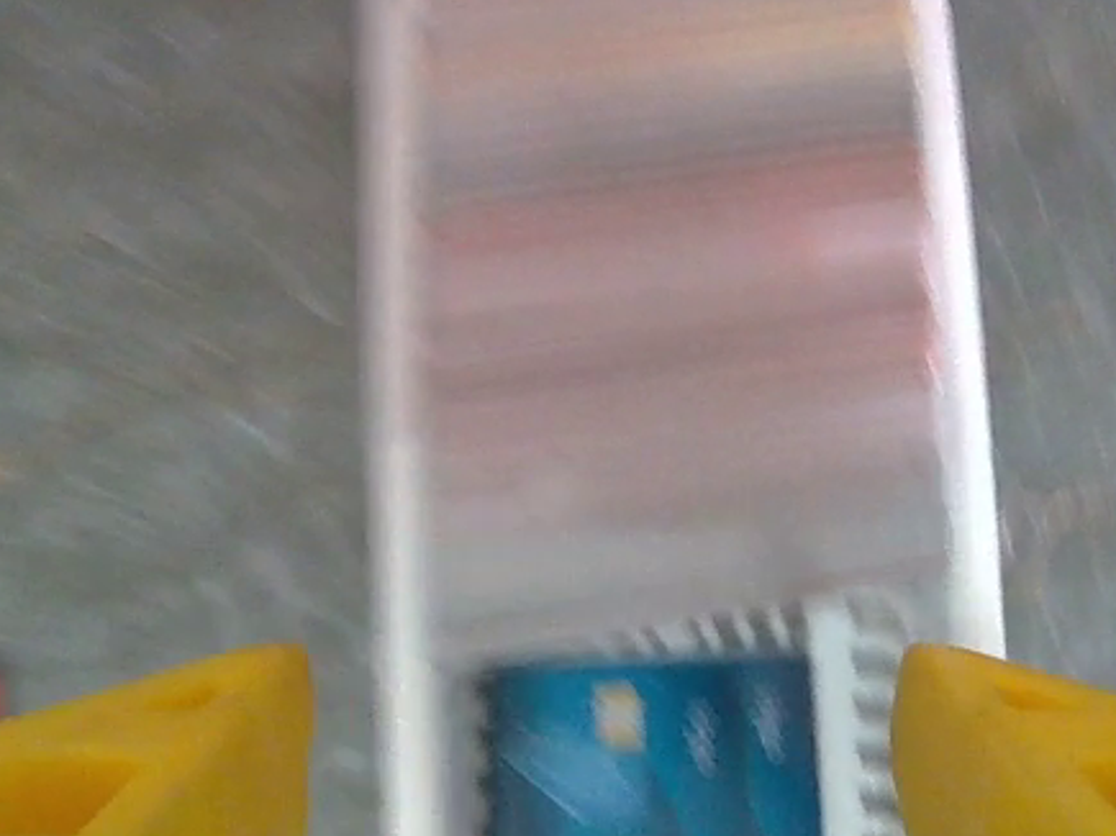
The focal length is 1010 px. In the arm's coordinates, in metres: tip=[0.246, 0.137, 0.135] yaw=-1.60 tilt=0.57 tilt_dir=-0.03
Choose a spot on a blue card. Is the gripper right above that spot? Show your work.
Blue card: pixel (647, 788)
Where the gripper would land: (608, 587)
Offset right in the image ≈ 0.007 m
Offset up in the image ≈ -0.050 m
Image right, in the arm's axes = (cos(yaw), sin(yaw)) = (cos(-1.60), sin(-1.60)) = (-0.029, -1.000)
Image up, in the arm's axes = (-sin(yaw), cos(yaw)) = (1.000, -0.029)
Move = offset right × image right + offset up × image up = 0.007 × (-0.029, -1.000) + (-0.050) × (1.000, -0.029) = (-0.050, -0.006) m
New position = tip + move = (0.246, 0.137) + (-0.050, -0.006) = (0.196, 0.131) m
Distance to move = √((-0.050)² + (-0.006)²) = 0.050 m
Lined up (within 0.02 m)? 0.050 ≥ 0.02, so no
